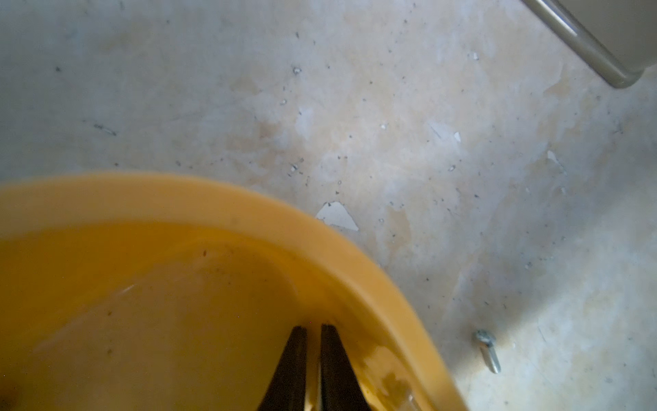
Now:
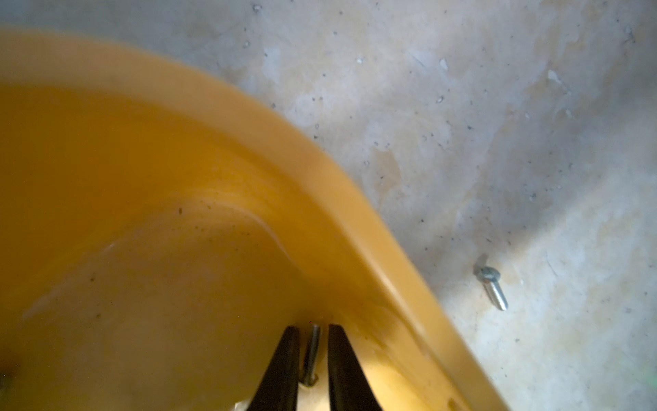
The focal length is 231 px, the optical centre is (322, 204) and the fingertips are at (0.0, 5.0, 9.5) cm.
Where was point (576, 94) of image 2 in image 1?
[570, 174]
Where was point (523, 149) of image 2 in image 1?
[522, 220]
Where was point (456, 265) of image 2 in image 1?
[456, 325]
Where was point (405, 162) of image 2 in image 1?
[416, 222]
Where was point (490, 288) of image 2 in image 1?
[485, 350]
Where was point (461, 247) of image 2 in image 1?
[461, 308]
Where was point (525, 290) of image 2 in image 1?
[516, 354]
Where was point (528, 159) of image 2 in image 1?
[526, 229]
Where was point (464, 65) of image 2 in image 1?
[475, 139]
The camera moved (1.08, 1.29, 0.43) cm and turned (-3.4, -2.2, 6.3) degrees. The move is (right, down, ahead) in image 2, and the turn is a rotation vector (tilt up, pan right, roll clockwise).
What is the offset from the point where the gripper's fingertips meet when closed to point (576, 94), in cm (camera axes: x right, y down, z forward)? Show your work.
Match in image 1: (570, 174)
Lens distortion: small, but non-square pixels can throw off triangulation
Depth ≈ 10.7 cm
Right of the camera ≈ 11.8 cm
Down from the camera ≈ -4.8 cm
From the fingertips = (right, down, depth) - fingertips = (11.8, -4.8, 10.7) - (0.0, 5.0, 9.5) = (11.8, -9.8, 1.2) cm
If I closed now, would that point be between the fingertips? no
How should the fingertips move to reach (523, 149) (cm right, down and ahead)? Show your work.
Match in image 1: (522, 220)
Lens distortion: small, but non-square pixels can throw off triangulation
Depth ≈ 10.3 cm
Right of the camera ≈ 9.0 cm
Down from the camera ≈ -2.3 cm
From the fingertips = (right, down, depth) - fingertips = (9.0, -2.3, 10.3) - (0.0, 5.0, 9.5) = (9.0, -7.3, 0.8) cm
If I closed now, would that point be between the fingertips? no
